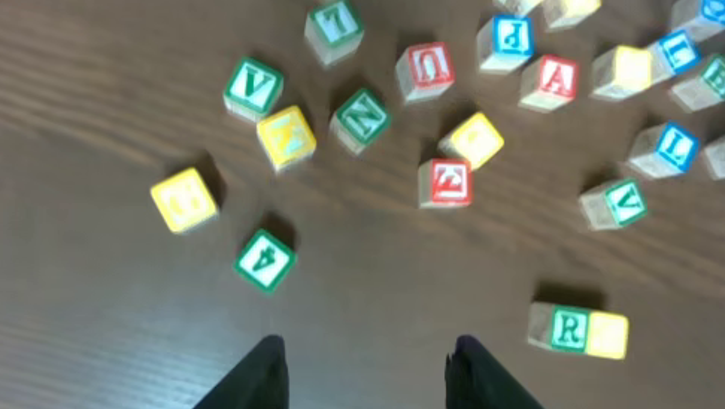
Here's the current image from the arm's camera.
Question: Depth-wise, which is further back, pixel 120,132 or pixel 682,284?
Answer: Probably pixel 682,284.

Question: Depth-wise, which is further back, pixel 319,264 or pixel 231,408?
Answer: Probably pixel 319,264.

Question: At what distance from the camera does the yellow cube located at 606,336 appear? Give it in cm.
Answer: Somewhere near 34.5 cm.

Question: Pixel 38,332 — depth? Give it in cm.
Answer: It's roughly 30.5 cm from the lens.

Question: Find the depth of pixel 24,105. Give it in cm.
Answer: It's 31.3 cm away.

